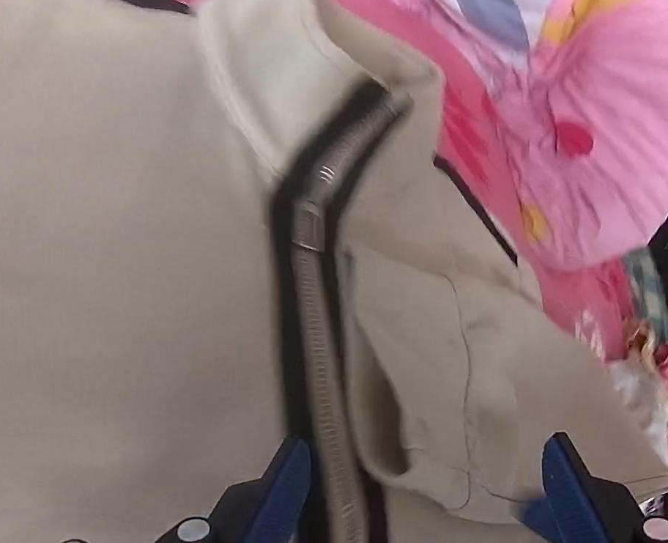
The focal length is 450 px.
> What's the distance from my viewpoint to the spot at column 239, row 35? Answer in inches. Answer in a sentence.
From where the picture was taken, the spot at column 239, row 35 is about 6.4 inches away.
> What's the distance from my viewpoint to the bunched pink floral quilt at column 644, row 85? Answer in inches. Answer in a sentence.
From where the picture was taken, the bunched pink floral quilt at column 644, row 85 is about 13.3 inches away.
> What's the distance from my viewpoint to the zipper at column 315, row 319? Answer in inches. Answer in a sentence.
From where the picture was taken, the zipper at column 315, row 319 is about 6.0 inches away.
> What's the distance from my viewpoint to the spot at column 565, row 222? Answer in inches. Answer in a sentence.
From where the picture was taken, the spot at column 565, row 222 is about 17.3 inches away.
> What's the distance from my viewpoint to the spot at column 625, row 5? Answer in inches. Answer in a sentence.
From where the picture was taken, the spot at column 625, row 5 is about 12.0 inches away.
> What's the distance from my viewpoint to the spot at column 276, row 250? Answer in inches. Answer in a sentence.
From where the picture was taken, the spot at column 276, row 250 is about 5.9 inches away.
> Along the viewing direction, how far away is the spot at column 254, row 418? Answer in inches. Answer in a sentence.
The camera sees the spot at column 254, row 418 at a depth of 4.8 inches.
